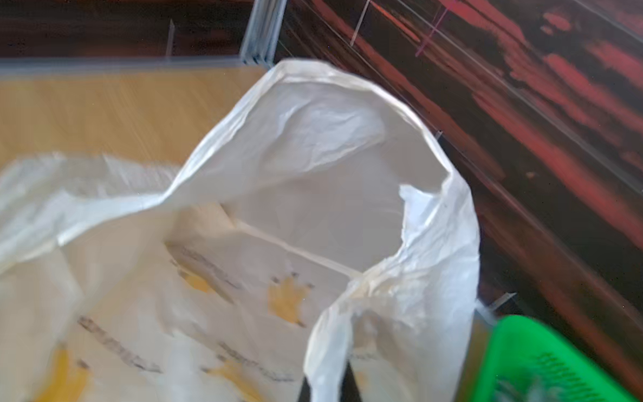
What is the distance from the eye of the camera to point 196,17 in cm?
70.9

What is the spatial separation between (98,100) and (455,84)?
1.757 feet

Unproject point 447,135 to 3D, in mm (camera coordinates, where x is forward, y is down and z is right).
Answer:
(557, -97, 194)

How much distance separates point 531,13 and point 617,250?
0.921 feet

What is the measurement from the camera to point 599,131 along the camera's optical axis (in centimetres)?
41.5

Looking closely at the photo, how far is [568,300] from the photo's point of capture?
19.50 inches

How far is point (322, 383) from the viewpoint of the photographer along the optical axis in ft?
0.282

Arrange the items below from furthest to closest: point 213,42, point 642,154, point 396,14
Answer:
1. point 213,42
2. point 396,14
3. point 642,154

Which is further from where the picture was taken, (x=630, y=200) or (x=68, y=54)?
(x=68, y=54)

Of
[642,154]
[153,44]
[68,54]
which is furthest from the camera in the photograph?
[153,44]

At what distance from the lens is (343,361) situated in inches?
3.61

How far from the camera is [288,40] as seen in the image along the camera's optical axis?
2.546ft

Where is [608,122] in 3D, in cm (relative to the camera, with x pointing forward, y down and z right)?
(40.7, -8.4, 32.3)

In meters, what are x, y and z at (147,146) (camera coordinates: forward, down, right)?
(0.520, -0.076, -0.252)

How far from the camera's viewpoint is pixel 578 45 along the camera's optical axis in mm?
405

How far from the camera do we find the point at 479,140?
52.1 centimetres

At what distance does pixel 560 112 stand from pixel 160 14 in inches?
26.71

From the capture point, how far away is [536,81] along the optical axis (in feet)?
1.464

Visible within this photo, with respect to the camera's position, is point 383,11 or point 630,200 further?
point 383,11

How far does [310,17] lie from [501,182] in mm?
465

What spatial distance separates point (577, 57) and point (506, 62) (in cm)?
7.9

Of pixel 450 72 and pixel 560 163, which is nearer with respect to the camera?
pixel 560 163

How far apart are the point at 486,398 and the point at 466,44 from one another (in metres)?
0.405
